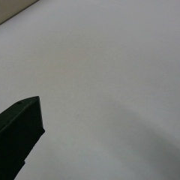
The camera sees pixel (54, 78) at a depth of 22.6 cm.
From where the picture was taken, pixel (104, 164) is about 13.9 cm away.
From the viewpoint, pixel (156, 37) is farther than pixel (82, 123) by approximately 4.2 cm.
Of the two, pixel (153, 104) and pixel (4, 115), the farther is pixel (153, 104).
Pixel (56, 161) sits 15.4 cm from the camera.
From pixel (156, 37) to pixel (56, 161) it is 19.1 cm.
